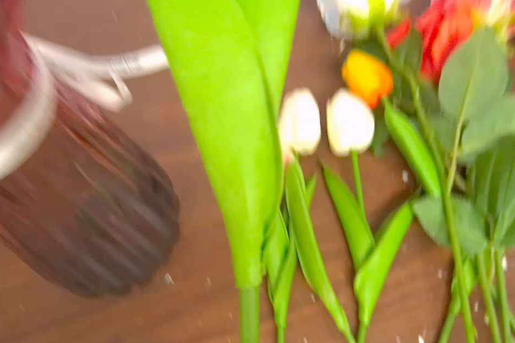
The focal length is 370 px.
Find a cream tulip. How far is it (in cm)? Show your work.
Location: (351, 118)
Edge pixels: (348, 90), (352, 151)
Size in pixels = √((352 − 348)² + (151 − 90)²) = 61 px
Physical size ≈ 4.8 cm
Depth = focal length × physical size / size in pixels = 370 × 4.8 / 61 = 29.1 cm
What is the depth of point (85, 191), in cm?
16.7
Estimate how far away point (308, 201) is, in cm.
30.1
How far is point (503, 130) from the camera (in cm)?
26.5
